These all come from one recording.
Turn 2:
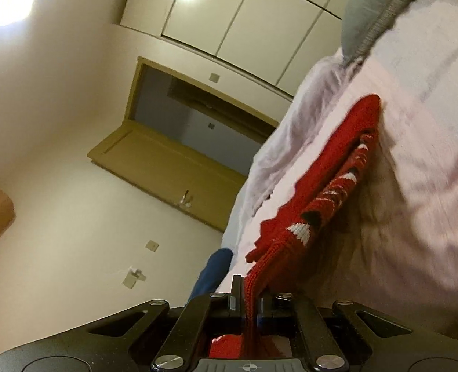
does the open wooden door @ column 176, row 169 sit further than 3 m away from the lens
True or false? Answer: false
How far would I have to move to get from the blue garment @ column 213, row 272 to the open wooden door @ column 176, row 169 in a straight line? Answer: about 1.66 m
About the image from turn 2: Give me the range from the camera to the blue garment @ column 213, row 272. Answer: about 1.05 m
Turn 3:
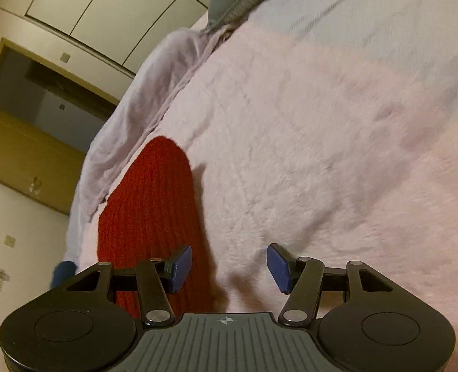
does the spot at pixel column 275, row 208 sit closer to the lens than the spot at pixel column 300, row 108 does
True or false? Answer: true
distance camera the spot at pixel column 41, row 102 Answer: about 1.88 m
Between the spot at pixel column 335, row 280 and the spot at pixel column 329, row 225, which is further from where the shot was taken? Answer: the spot at pixel column 329, row 225
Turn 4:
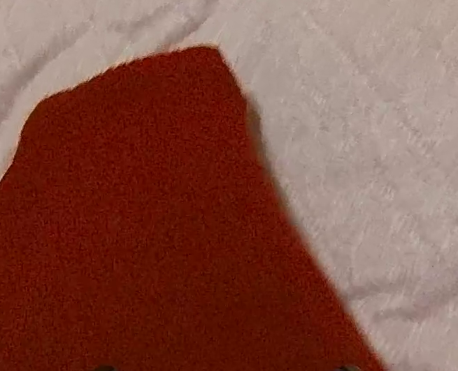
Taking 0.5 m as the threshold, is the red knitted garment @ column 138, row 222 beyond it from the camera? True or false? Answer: false
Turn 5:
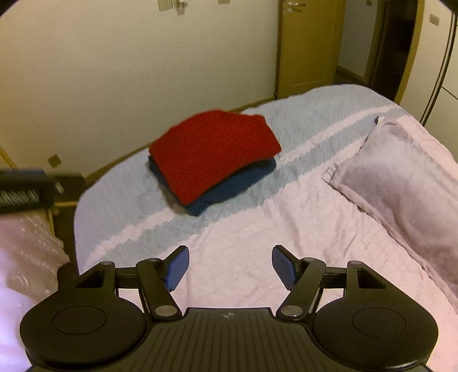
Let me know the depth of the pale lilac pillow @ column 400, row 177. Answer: about 0.45 m
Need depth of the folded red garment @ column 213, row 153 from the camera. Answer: about 0.49 m
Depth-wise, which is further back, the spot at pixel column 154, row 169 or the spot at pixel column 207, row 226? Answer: the spot at pixel column 154, row 169
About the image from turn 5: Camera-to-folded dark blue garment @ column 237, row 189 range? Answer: about 0.53 m
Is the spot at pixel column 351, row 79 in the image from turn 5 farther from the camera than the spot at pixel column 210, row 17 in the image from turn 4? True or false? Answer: true
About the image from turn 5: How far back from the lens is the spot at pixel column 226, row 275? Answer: about 0.41 m
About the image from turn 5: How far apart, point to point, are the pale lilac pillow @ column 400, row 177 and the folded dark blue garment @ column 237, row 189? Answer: about 0.47 m
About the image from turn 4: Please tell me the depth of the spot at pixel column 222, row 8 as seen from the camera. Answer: about 0.36 m
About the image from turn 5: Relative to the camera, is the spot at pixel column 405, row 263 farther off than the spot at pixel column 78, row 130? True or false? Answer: false
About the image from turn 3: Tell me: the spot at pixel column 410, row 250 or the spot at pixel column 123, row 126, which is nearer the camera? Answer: the spot at pixel column 410, row 250
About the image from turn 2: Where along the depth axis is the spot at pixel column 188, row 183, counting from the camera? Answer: about 2.52 m
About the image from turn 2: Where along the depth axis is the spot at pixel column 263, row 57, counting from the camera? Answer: about 2.17 m
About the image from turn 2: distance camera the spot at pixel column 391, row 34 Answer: about 0.58 m
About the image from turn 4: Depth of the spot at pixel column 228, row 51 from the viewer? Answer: about 0.34 m
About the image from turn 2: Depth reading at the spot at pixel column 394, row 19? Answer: about 0.58 m
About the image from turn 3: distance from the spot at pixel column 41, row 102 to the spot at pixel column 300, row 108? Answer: about 2.87 m
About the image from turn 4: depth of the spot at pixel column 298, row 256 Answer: about 0.26 m
